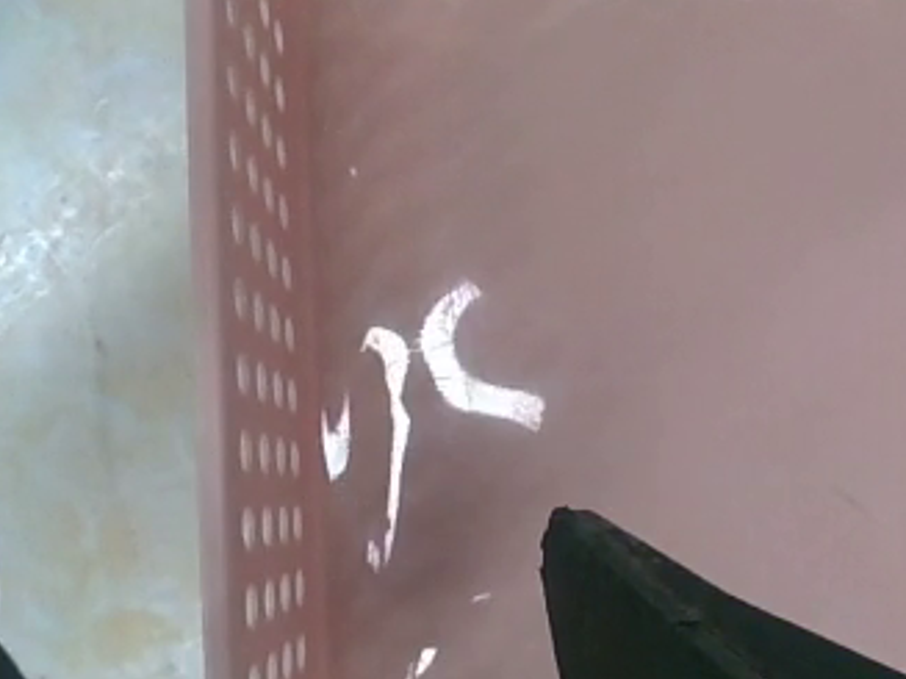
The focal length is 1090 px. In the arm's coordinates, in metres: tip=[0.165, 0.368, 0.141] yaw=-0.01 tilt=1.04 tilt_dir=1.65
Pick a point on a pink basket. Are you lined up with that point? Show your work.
Pink basket: at (694, 109)
Where the gripper would land if lowered vertically: (348, 542)
Offset right in the picture ≈ 0.088 m
Offset up in the picture ≈ 0.108 m
Picture right, in the arm's axes = (cos(yaw), sin(yaw)) = (cos(-0.01), sin(-0.01)) = (1.000, -0.010)
Picture up, in the arm's axes = (-sin(yaw), cos(yaw)) = (0.010, 1.000)
Move = offset right · picture right + offset up · picture up = 0.088 · (1.000, -0.010) + 0.108 · (0.010, 1.000) = (0.089, 0.107) m
Goal = tip + move = (0.165, 0.368) + (0.089, 0.107) = (0.254, 0.475) m
Length of the move = √(0.089² + 0.107²) = 0.139 m
Lined up (within 0.02 m)? 0.139 ≥ 0.02, so no
